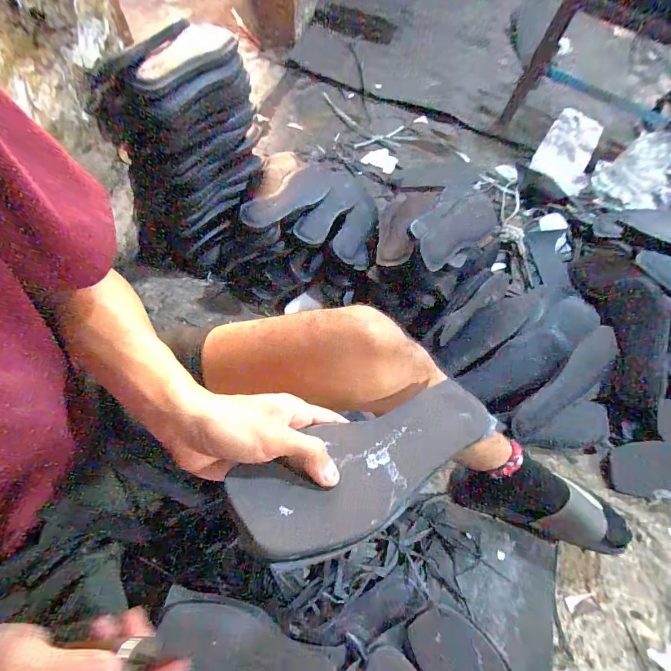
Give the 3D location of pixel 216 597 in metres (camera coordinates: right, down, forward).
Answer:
(-0.144, 0.318, 0.392)

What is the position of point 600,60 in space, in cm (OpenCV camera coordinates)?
(85.5, -88.5, 127.2)

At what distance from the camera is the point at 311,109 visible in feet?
3.70

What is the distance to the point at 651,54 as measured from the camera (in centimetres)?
122.2

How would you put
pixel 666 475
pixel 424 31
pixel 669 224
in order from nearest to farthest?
pixel 666 475 → pixel 669 224 → pixel 424 31

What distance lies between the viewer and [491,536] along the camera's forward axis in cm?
56.5

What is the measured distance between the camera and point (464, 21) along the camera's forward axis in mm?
1574

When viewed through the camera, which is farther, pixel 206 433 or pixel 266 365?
pixel 266 365

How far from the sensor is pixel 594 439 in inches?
25.75

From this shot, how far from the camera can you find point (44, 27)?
0.48 metres

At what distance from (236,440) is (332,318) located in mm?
144

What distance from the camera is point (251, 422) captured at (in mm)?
241

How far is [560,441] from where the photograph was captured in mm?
647

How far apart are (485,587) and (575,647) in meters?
0.16

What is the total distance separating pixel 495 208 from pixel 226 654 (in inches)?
43.75

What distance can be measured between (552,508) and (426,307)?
1.370ft

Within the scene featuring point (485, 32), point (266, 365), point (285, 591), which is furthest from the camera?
point (485, 32)

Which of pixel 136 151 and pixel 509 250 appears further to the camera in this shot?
pixel 509 250

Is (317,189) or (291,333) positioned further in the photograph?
(317,189)

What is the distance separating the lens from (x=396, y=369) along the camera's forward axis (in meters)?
0.33

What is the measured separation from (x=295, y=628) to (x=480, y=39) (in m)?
2.10

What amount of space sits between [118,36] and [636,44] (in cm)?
146.4

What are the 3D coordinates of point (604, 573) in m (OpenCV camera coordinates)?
(0.437, 0.392, 0.565)
